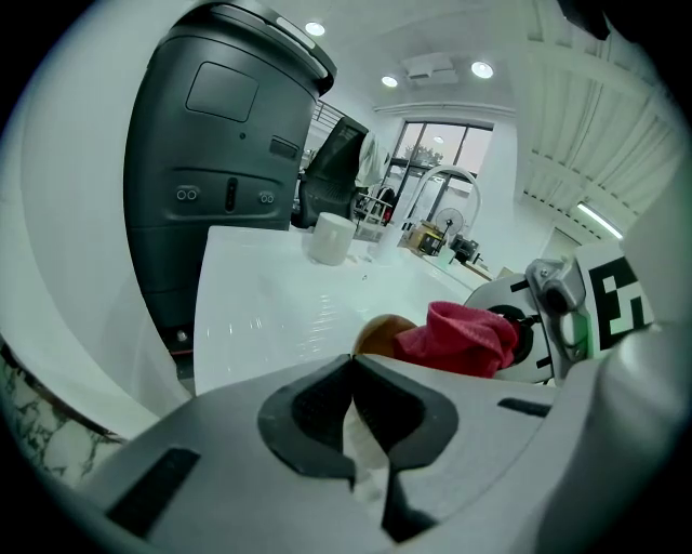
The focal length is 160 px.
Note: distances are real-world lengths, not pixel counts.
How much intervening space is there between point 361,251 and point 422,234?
3.863 meters

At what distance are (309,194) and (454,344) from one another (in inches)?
35.77

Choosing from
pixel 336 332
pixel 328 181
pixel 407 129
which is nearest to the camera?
pixel 336 332

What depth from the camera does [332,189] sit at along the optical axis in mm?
922

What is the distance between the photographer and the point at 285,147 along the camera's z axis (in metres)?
0.421

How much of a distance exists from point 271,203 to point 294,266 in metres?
0.335

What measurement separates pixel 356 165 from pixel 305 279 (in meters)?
0.861

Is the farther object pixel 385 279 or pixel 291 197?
pixel 291 197

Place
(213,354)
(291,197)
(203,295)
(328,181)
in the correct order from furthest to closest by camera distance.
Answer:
(328,181)
(291,197)
(203,295)
(213,354)

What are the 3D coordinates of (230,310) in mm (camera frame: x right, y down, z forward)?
(-124, 37, 151)

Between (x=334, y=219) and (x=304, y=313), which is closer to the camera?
(x=304, y=313)

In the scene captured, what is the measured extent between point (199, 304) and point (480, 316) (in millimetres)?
258

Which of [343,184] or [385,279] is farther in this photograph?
[343,184]

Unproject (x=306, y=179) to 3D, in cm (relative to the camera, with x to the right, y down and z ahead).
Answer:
(-20.9, -49.5, 76.0)

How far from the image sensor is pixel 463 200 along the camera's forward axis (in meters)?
3.746

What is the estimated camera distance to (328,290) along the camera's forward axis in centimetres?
28.0

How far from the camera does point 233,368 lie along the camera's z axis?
0.105m

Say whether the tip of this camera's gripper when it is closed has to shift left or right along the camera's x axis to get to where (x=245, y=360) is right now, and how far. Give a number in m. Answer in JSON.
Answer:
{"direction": "left", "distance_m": 0.094}

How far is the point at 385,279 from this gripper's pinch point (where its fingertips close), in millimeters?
328

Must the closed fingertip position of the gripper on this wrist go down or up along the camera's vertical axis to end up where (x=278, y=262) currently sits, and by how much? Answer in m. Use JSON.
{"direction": "up", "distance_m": 0.076}

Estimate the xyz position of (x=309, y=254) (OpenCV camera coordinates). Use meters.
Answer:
(-0.082, -0.045, 0.352)

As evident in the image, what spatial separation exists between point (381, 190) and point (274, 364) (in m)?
6.037

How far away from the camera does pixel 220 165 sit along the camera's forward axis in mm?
299

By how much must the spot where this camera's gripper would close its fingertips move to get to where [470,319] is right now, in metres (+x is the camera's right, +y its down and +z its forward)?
(0.091, -0.018, 0.001)

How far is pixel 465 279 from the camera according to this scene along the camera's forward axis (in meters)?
0.741

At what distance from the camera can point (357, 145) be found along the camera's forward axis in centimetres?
72.1

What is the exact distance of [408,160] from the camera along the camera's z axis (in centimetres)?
475.7
